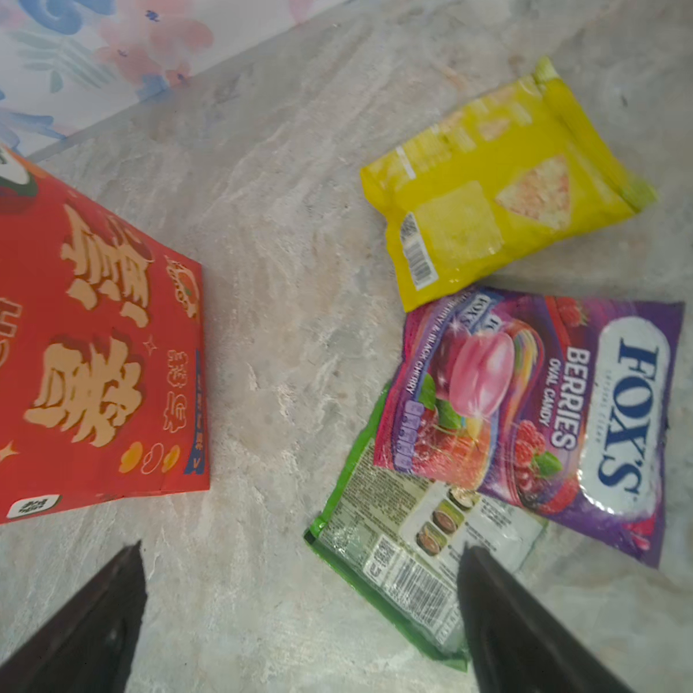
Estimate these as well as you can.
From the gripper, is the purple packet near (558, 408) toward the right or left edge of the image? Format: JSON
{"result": "right"}
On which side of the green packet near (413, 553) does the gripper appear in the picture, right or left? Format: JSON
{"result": "left"}
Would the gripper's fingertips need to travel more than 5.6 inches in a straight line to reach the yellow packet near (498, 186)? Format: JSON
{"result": true}
